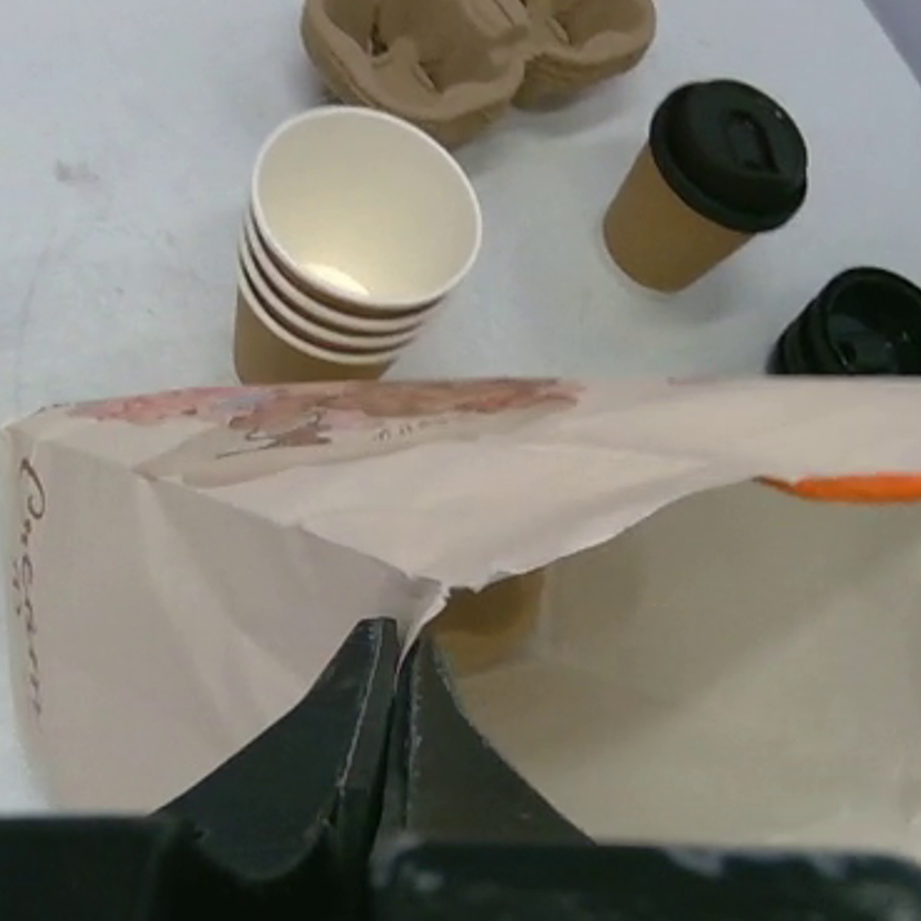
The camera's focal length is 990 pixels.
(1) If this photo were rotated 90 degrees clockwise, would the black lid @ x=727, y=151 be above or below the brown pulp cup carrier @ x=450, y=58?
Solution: below
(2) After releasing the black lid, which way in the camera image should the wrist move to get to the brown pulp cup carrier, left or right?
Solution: left
